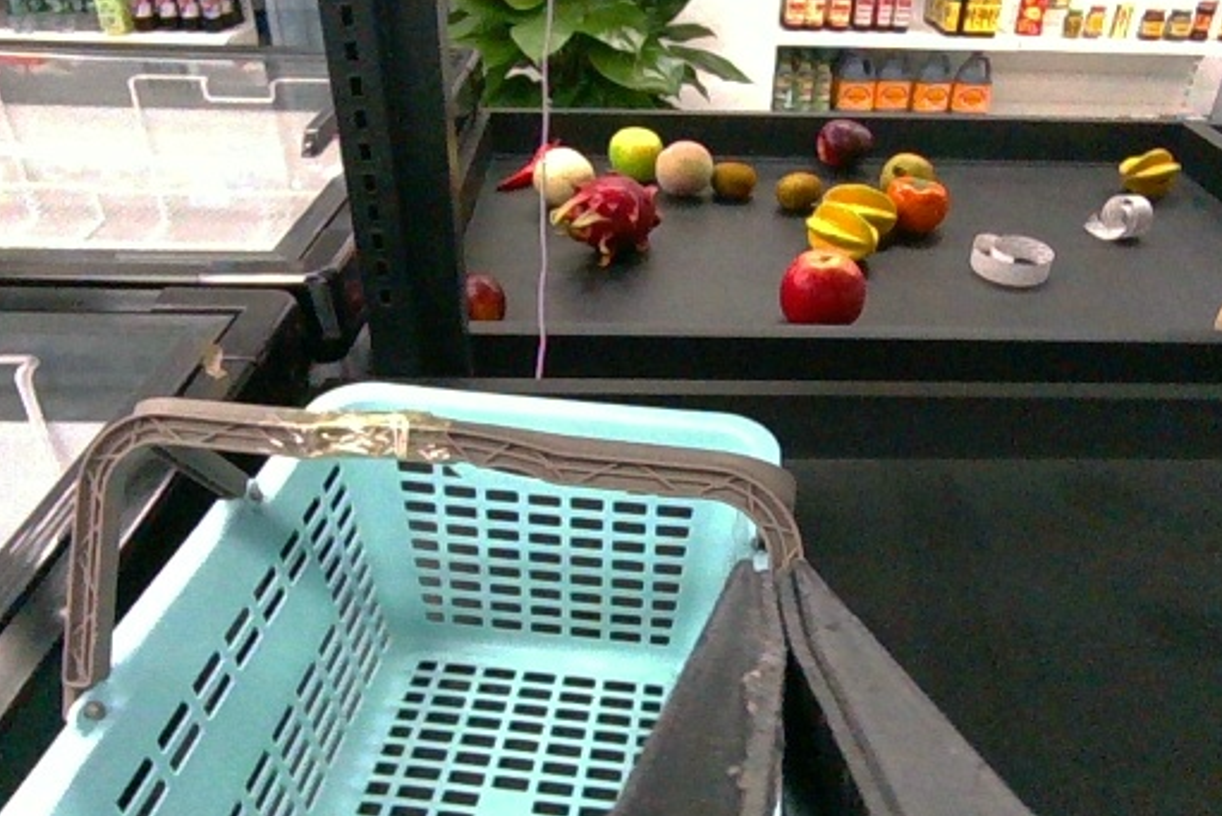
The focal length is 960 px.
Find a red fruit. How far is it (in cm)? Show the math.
Location: (823, 288)
Endpoints: (783, 284), (864, 289)
Apparent size = √((864 - 783)² + (289 - 284)²) = 81 px
Actual size ≈ 9.0 cm
Distance = focal length · actual size / apparent size = 960 · 9.0 / 81 = 106.7 cm
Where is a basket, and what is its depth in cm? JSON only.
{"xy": [376, 704], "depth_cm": 61.2}
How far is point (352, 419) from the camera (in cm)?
35.7
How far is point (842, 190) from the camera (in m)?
1.293
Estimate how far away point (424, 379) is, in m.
0.848
